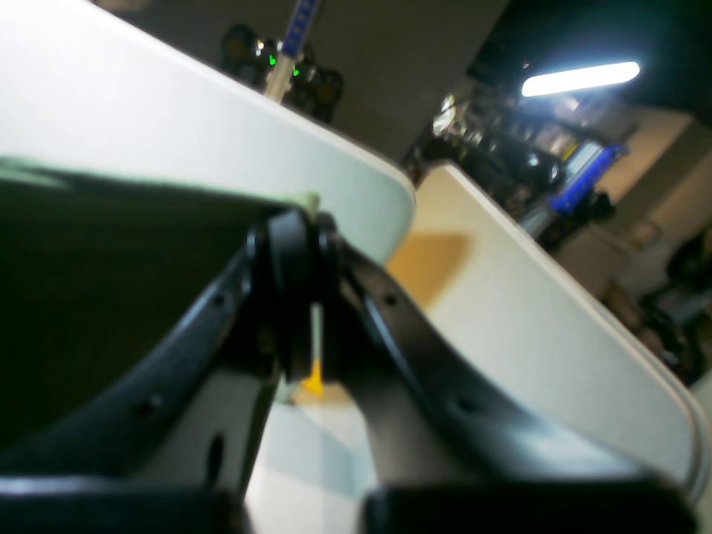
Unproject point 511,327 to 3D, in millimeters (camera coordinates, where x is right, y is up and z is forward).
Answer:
(167, -66, 465)

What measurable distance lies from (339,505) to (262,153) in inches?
20.64

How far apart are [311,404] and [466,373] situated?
72.3cm

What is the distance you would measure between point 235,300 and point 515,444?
56mm

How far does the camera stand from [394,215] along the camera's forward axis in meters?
0.446

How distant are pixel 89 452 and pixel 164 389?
1.3cm

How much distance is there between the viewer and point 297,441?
0.661 m

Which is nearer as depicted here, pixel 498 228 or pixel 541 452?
pixel 541 452

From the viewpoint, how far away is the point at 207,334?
7.2 cm

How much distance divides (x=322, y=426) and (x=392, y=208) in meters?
0.450

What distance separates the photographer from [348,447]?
0.710 metres

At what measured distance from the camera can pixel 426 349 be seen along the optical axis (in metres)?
0.071

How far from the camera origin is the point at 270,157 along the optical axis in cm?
41.3

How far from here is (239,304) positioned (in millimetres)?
81

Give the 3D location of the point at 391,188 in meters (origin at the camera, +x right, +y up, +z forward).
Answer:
(0.036, 0.083, 0.435)

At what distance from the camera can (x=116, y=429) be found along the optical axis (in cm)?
5.1

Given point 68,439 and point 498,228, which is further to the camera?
point 498,228

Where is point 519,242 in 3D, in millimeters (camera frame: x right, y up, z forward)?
(183, 28, 486)

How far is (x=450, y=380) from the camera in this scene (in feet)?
0.212

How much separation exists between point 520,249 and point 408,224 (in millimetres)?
132
